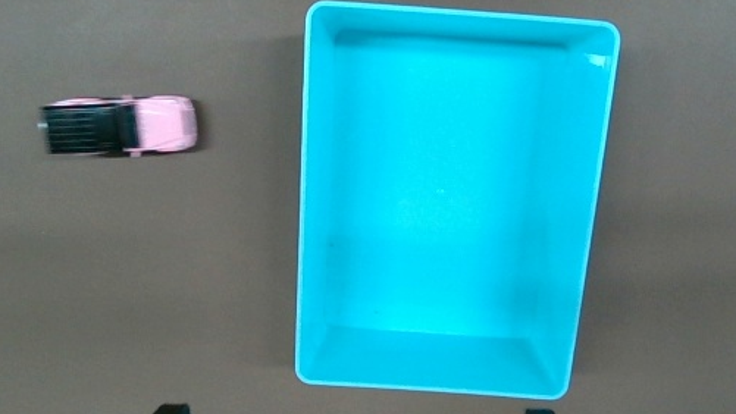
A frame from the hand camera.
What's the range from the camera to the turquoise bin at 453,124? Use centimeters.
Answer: 53.4
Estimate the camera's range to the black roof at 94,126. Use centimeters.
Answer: 51.9
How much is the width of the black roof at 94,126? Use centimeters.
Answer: 4.3
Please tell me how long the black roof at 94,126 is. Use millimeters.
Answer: 86
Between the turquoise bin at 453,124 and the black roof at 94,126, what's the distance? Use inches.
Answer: 13.0
